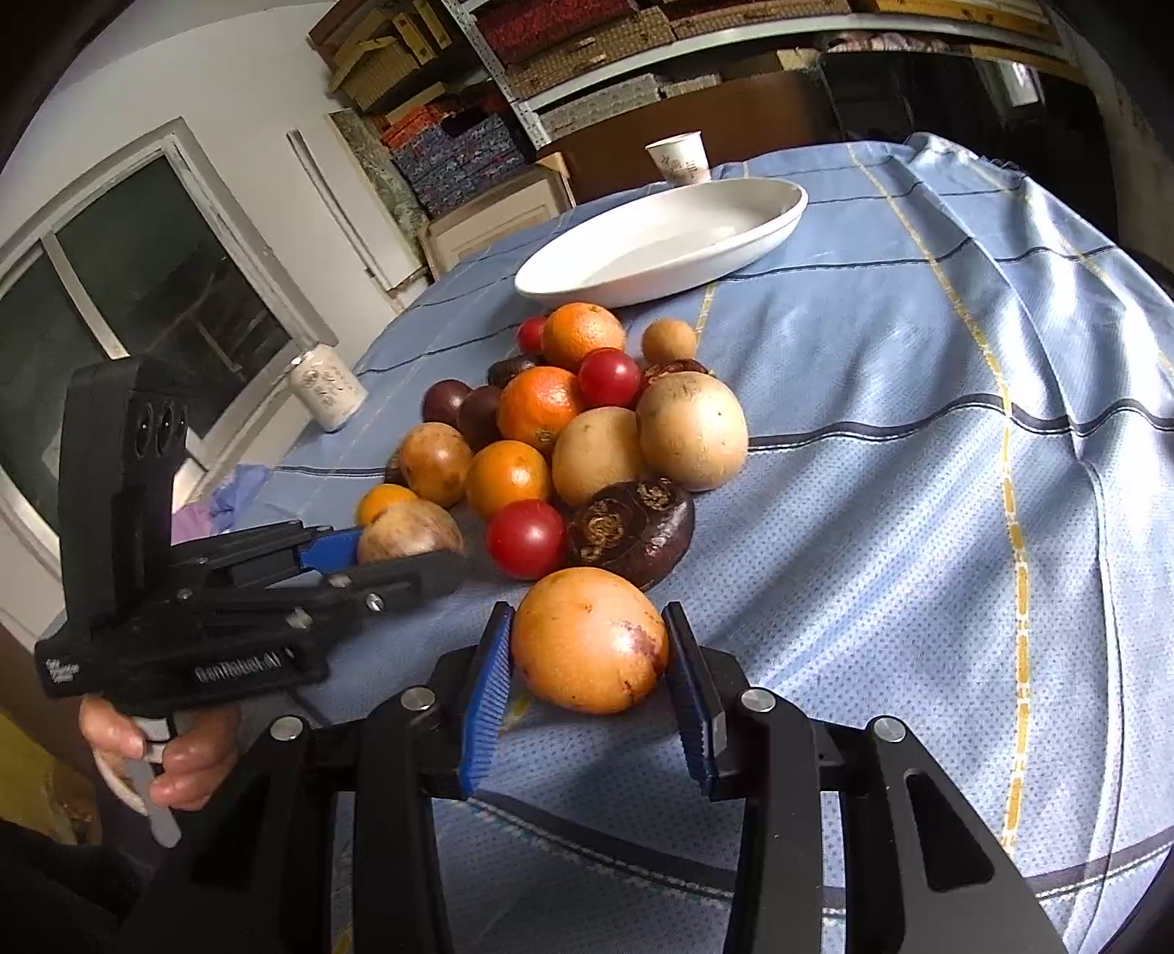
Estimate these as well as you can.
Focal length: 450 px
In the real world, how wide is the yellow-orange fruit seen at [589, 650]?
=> 1.6 in
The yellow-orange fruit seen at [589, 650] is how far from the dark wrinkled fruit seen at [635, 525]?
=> 2.2 in
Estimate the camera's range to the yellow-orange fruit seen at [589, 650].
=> 4.0 in
